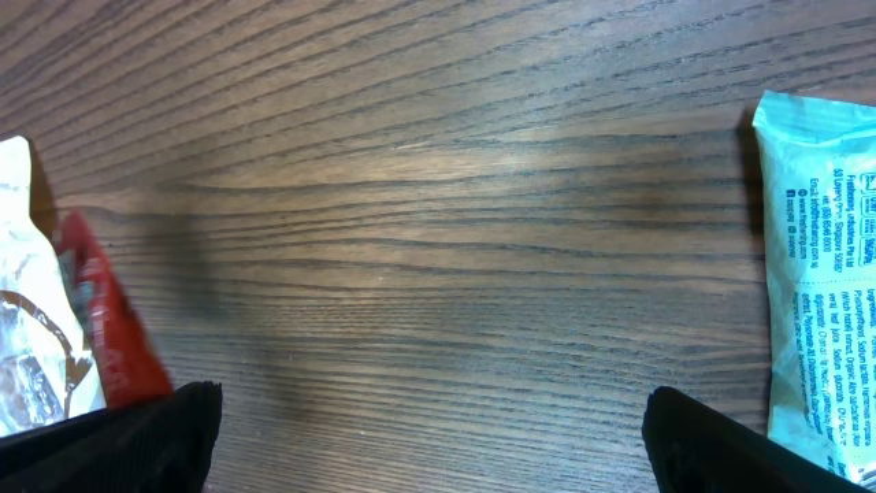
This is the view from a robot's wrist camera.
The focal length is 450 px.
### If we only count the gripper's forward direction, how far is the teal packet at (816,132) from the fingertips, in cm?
3.2 centimetres

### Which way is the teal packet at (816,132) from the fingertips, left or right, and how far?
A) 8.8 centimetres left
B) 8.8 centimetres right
B)

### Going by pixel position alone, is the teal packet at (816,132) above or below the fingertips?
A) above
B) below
A)

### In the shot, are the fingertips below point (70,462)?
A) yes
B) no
B)

